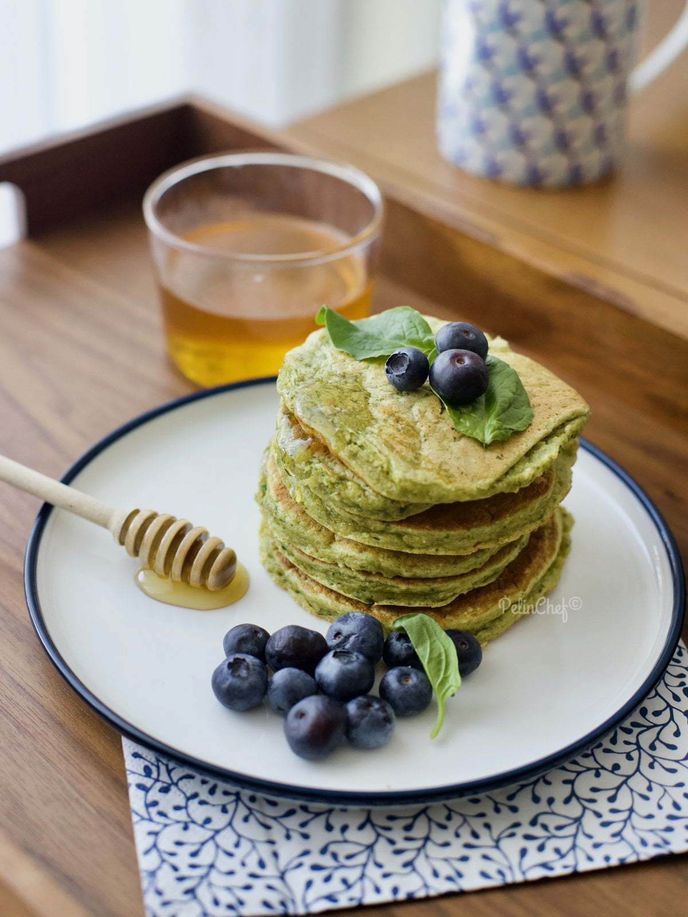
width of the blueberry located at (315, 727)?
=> 16 millimeters
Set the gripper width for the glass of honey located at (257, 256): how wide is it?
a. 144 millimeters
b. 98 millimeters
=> b. 98 millimeters
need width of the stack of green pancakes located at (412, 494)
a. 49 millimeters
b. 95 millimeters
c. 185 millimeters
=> b. 95 millimeters
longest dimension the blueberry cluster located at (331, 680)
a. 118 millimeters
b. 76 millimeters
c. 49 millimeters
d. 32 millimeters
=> b. 76 millimeters
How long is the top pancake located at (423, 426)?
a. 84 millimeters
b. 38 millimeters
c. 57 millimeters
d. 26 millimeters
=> a. 84 millimeters
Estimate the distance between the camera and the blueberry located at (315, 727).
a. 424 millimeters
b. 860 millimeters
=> a. 424 millimeters
